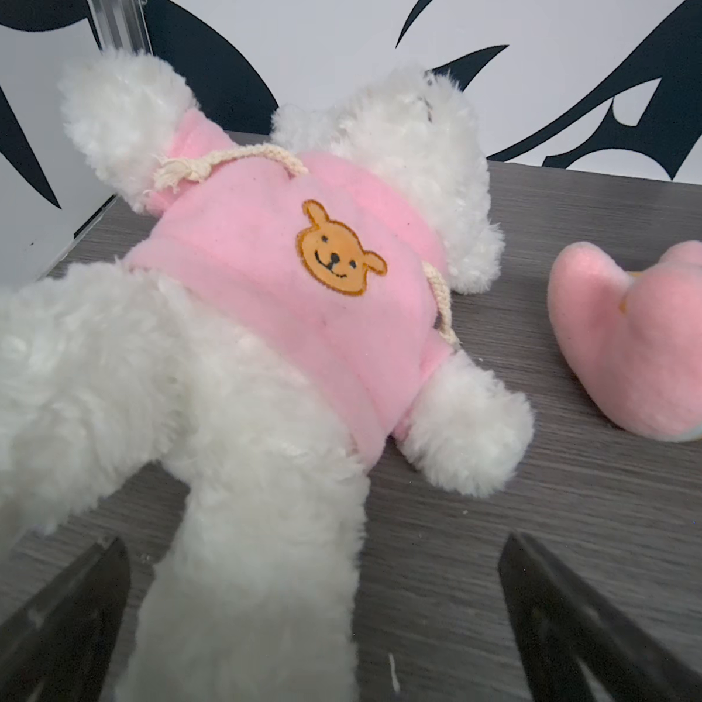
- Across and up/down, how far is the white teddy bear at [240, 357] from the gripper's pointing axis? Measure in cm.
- Left: 1.9 cm, then up: 3.3 cm
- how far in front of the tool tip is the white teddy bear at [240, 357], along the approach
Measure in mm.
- 35 mm
